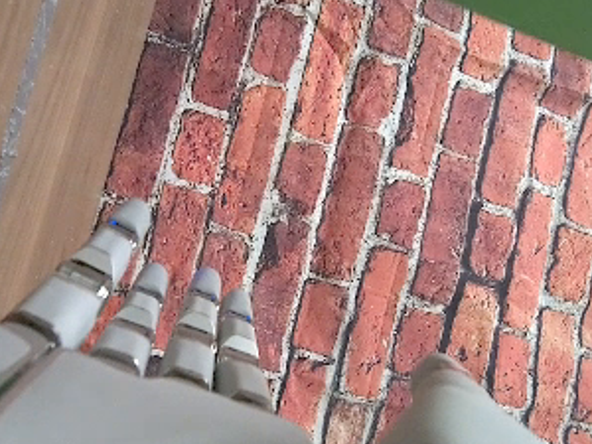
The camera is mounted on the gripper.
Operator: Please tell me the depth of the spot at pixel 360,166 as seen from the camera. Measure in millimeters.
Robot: 597 mm
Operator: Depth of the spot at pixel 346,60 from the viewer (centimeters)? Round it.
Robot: 61 cm
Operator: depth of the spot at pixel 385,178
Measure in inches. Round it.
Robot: 24 in
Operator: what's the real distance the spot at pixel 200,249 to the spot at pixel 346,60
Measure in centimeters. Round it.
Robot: 30 cm
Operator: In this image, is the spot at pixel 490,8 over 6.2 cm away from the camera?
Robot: Yes
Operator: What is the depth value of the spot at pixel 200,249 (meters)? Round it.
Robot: 0.53 m
